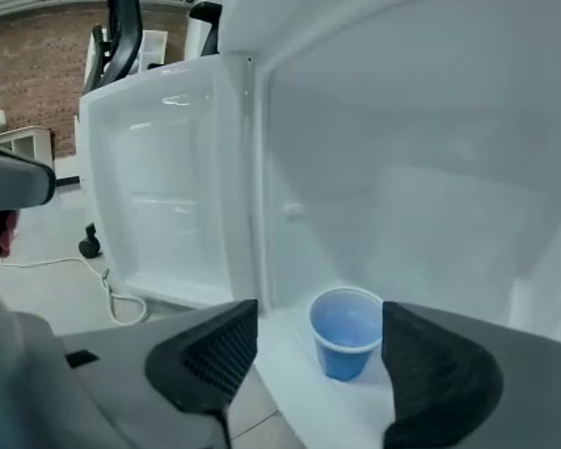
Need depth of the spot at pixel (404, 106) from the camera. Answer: roughly 17.0 cm
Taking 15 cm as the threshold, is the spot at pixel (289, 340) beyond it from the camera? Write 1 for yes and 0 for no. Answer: 1
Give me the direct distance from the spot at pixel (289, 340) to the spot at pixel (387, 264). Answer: roughly 17.8 cm
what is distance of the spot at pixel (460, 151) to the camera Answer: roughly 14.3 cm
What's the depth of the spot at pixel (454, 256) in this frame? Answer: roughly 17.6 cm
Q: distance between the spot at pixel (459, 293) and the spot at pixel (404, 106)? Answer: roughly 23.3 cm
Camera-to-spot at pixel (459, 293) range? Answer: roughly 17.6 cm
